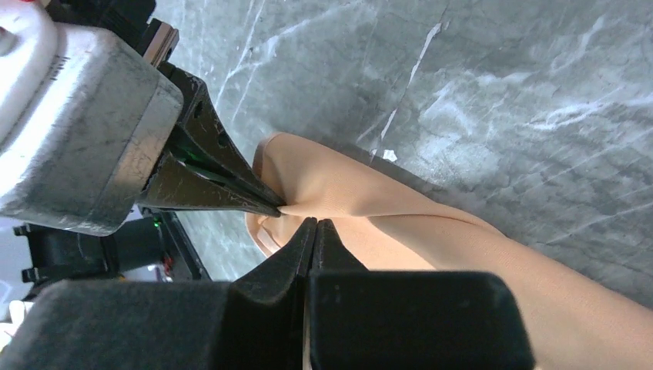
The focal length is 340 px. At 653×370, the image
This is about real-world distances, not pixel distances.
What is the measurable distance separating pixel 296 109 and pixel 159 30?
99mm

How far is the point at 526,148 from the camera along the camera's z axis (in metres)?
0.123

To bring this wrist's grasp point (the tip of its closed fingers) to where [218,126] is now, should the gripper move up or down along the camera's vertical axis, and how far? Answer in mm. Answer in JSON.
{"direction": "up", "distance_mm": 46}

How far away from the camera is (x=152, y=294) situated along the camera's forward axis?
1.29 inches

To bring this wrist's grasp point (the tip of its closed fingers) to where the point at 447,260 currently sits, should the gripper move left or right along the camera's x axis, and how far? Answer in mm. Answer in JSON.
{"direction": "right", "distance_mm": 52}

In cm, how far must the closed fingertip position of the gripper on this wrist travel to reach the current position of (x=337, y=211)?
2.8

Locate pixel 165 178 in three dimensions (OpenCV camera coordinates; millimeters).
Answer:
(-66, -2, 133)

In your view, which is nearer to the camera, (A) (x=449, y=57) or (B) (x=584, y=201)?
(B) (x=584, y=201)

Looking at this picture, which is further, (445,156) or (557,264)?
(445,156)

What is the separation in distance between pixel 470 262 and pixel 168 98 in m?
0.116

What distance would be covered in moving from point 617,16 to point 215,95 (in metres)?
0.278

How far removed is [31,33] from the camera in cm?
6.4

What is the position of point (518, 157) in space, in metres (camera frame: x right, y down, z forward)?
(0.070, -0.010, 0.125)

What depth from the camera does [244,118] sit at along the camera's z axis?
26.7 cm

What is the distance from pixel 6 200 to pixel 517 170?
0.478ft

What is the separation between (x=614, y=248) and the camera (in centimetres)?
10.8

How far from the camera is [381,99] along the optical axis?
16.8 cm

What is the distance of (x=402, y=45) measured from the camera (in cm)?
15.4

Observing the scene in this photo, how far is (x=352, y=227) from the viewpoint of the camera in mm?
177

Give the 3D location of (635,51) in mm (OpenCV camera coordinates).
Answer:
(90, -39, 98)

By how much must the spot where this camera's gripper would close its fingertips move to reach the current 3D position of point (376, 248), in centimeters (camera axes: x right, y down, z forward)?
(2.8, 1.4, 2.1)

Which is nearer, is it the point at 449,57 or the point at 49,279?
the point at 449,57

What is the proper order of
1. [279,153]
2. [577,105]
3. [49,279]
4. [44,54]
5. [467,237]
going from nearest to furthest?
[44,54] → [577,105] → [467,237] → [279,153] → [49,279]

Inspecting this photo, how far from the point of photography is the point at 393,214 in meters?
0.152

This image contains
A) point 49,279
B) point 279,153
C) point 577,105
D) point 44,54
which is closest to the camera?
point 44,54

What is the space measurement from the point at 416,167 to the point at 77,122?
5.13 inches

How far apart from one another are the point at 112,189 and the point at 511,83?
13.1cm
